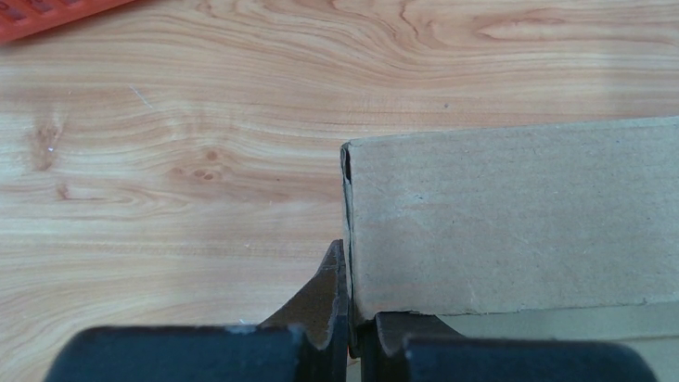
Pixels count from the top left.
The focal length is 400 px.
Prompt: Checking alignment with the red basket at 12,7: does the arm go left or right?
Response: left

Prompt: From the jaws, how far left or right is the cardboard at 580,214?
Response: right by 5 centimetres

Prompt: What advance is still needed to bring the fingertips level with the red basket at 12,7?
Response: 12 centimetres

